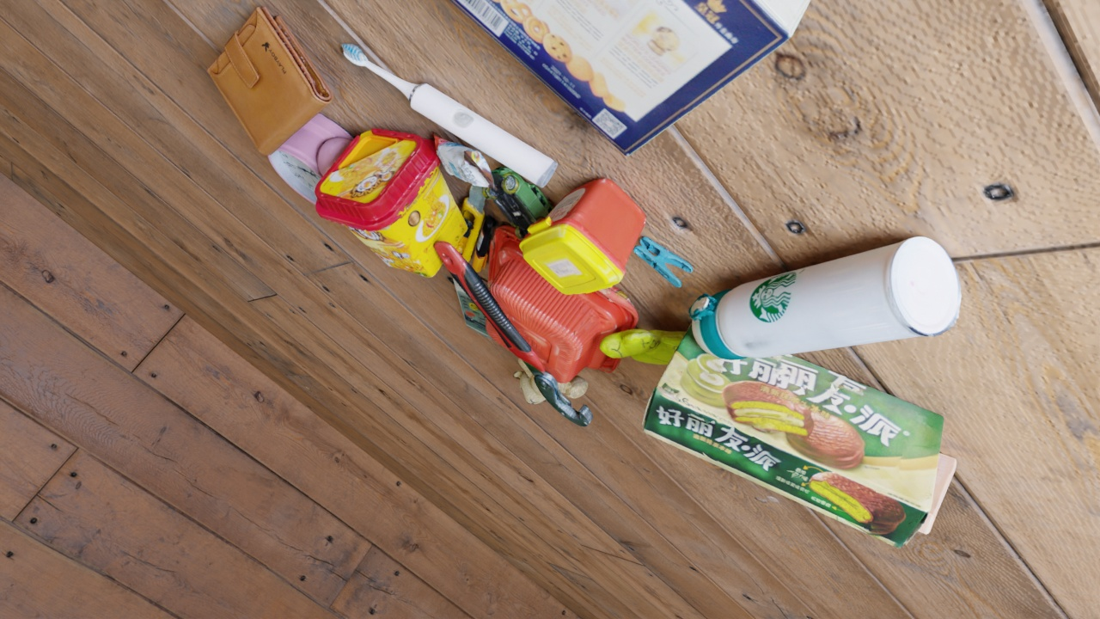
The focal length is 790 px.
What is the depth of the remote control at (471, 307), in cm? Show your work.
Edge pixels: (452, 277), (488, 337)
True size across the view ≈ 9.2 cm
Apparent size = sqrt((488 - 452)^2 + (337 - 277)^2) = 70 px
Depth = focal length * true size / apparent size = 790 * 9.2 / 70 = 103.8 cm
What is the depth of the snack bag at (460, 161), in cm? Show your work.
Edge pixels: (434, 136), (493, 187)
True size across the view ≈ 7.2 cm
Apparent size = sqrt((493 - 434)^2 + (187 - 136)^2) = 78 px
Depth = focal length * true size / apparent size = 790 * 7.2 / 78 = 72.9 cm
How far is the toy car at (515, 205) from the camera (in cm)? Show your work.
Edge pixels: (494, 169), (538, 220)
True size across the view ≈ 6.4 cm
Apparent size = sqrt((538 - 494)^2 + (220 - 169)^2) = 67 px
Depth = focal length * true size / apparent size = 790 * 6.4 / 67 = 75.5 cm
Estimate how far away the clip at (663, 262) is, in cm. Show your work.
Edge pixels: (641, 237), (690, 272)
True size across the view ≈ 5.5 cm
Apparent size = sqrt((690 - 641)^2 + (272 - 237)^2) = 60 px
Depth = focal length * true size / apparent size = 790 * 5.5 / 60 = 72.4 cm
